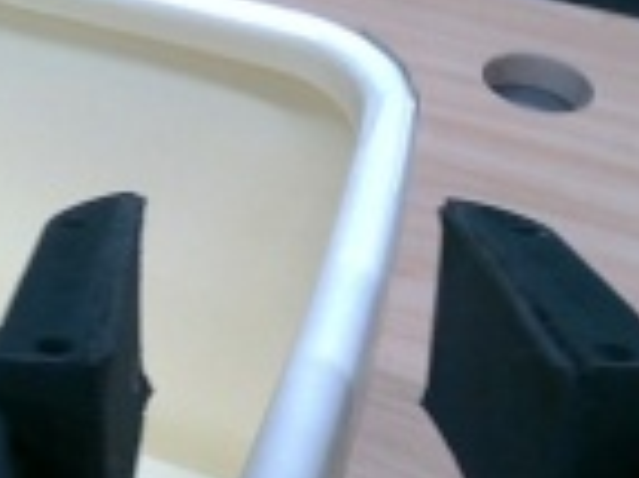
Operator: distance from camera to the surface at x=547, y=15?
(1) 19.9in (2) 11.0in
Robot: 1
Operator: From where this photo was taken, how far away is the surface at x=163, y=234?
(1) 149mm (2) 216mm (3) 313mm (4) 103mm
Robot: 2
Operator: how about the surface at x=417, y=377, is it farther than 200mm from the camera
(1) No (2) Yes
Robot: 2
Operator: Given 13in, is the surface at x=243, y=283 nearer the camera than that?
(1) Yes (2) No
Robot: 1
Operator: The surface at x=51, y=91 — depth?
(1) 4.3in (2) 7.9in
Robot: 2
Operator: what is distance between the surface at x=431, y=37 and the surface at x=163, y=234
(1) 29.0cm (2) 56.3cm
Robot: 1
